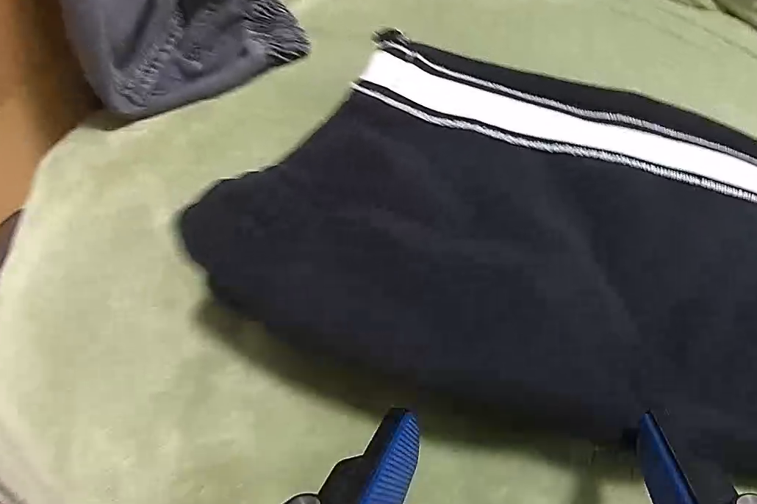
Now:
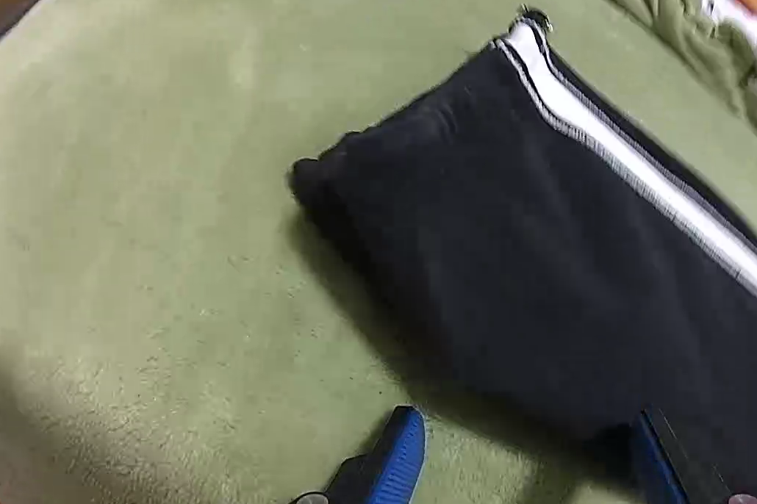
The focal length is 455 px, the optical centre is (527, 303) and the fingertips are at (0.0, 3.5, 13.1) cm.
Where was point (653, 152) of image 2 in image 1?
[571, 99]
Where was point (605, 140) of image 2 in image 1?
[499, 116]
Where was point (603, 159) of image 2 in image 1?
[496, 136]
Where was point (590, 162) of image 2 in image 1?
[484, 144]
